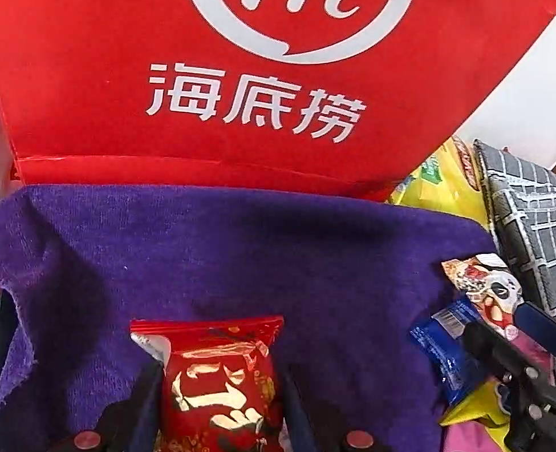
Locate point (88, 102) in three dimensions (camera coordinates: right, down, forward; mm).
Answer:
(-74, -54, 123)

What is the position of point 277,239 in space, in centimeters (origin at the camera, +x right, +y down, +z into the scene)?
(0.0, 0.8, 20.4)

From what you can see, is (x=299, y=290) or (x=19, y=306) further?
(x=299, y=290)

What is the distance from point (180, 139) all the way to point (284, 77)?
54 millimetres

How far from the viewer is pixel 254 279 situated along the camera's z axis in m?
0.191

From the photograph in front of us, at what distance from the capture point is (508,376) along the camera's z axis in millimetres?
128

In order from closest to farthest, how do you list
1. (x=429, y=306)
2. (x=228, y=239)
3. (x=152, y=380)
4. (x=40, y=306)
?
(x=152, y=380), (x=40, y=306), (x=228, y=239), (x=429, y=306)

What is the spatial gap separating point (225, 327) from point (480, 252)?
0.230m

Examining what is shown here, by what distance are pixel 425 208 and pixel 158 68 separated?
20.5cm

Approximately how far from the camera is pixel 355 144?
0.571 feet

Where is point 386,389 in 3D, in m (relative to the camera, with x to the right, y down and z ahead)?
(0.068, 0.093, 0.185)

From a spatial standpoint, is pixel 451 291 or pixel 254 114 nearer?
pixel 254 114

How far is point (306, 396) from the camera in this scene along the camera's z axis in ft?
0.287

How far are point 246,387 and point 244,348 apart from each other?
1.3 centimetres

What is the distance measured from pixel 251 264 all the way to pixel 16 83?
0.493ft

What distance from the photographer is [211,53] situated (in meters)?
0.121

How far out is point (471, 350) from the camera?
153 mm

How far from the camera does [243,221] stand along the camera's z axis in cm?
19.0

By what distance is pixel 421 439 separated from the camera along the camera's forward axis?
17.3 centimetres

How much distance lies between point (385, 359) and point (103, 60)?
0.692 ft

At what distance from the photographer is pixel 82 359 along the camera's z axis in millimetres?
134

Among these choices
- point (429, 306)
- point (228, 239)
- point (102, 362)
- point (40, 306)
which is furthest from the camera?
point (429, 306)

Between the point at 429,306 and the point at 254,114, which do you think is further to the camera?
the point at 429,306
